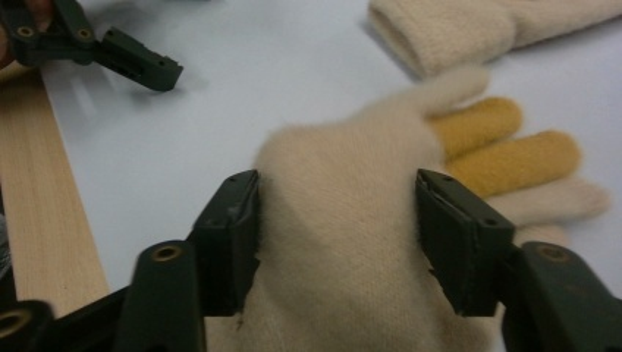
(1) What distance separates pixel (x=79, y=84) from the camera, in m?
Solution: 0.207 m
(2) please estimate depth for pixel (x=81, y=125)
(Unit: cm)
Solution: 19.0 cm
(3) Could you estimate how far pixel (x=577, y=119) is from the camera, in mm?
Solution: 149 mm
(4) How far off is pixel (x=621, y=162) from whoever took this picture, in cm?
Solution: 13.6 cm
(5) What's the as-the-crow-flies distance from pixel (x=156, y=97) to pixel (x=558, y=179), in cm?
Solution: 21.4 cm
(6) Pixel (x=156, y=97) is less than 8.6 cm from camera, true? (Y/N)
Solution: N
